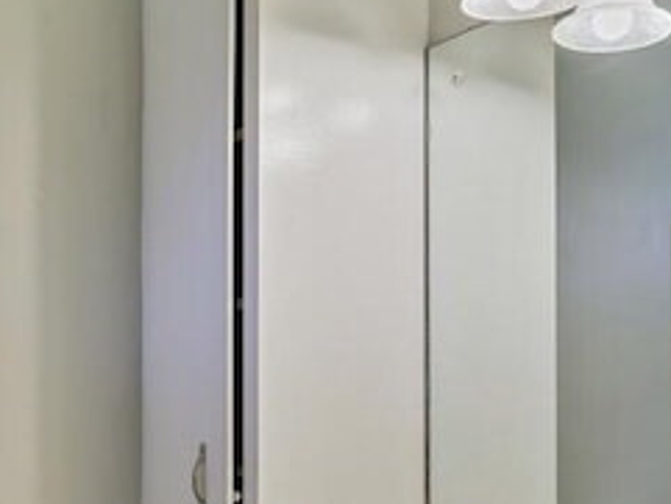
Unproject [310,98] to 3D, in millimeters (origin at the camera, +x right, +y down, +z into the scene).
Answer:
(-55, -264, 1467)

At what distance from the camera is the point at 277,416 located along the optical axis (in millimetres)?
1326

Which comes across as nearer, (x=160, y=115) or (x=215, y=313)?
(x=215, y=313)

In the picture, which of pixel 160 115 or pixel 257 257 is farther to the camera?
pixel 160 115

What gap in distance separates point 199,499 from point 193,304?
366 millimetres

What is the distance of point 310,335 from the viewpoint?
139 centimetres

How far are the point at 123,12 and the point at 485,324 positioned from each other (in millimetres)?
1013

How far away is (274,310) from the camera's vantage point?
4.42ft

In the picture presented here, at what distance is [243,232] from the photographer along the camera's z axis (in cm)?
137

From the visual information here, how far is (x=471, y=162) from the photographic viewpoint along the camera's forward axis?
1650 millimetres

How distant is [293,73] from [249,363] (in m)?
0.52

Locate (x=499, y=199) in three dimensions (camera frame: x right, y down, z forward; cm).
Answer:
(31, -9, 164)

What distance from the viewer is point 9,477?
56.6 inches

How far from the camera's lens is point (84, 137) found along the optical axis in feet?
5.42

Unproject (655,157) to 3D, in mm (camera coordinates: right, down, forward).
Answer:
(544, -150, 1506)

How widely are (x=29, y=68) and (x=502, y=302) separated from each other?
3.48ft

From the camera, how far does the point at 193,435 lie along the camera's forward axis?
141 cm

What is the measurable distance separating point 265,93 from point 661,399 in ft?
2.84

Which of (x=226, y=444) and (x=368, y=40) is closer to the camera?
(x=226, y=444)

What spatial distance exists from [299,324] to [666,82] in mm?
738

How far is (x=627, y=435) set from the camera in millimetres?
1451
